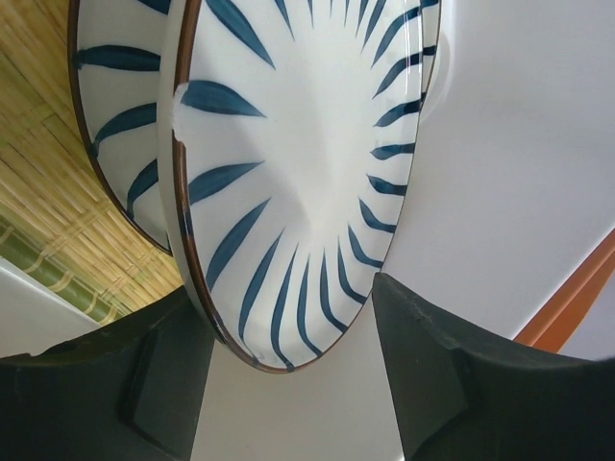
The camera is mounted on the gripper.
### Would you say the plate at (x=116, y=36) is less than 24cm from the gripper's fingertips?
yes

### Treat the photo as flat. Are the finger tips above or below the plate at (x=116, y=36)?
below

